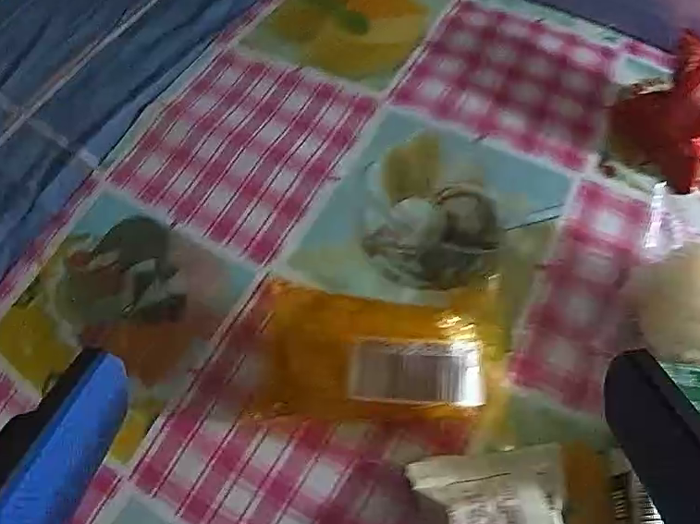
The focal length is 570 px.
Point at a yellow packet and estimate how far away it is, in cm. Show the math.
Location: (341, 355)
Endpoints: (377, 299), (378, 419)
Span in the image = √((378 − 377)² + (419 − 299)²) = 120 px
True span ≈ 4.7 cm
Distance from the camera = focal length × true span ÷ span in the image = 570 × 4.7 ÷ 120 = 22.3 cm
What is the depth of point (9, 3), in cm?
45.3
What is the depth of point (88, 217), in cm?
30.2
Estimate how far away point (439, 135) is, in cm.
32.3
